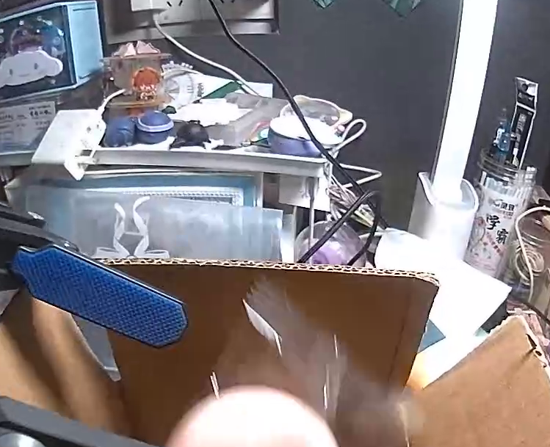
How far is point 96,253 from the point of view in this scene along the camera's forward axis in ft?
1.162

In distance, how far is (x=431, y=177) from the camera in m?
0.379

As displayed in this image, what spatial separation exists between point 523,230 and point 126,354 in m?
0.402

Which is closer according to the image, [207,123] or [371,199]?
[207,123]

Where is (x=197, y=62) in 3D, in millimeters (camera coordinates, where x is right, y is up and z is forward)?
(-84, 191, 497)

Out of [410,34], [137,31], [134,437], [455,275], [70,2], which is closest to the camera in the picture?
[134,437]

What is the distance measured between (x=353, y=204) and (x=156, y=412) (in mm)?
340

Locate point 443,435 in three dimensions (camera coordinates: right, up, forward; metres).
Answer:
(0.069, -0.080, 0.157)

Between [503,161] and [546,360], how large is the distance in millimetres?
333

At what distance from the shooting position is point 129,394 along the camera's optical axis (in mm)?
201

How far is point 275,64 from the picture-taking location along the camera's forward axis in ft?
1.616

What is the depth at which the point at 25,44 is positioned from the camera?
0.364 m

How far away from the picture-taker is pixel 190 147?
36.7 centimetres

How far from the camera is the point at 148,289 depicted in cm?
14.3

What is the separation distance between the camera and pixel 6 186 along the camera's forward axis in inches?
16.07

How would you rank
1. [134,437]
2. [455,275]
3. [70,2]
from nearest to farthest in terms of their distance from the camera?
[134,437] → [455,275] → [70,2]

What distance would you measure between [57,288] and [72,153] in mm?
251

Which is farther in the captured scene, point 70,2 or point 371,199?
point 371,199

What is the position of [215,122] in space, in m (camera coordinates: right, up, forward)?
(-0.049, 0.089, 0.384)

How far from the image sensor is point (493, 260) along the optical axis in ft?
1.462

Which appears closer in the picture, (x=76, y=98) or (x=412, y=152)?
(x=76, y=98)

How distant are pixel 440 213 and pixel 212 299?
0.245 m

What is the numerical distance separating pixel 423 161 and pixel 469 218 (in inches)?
6.68
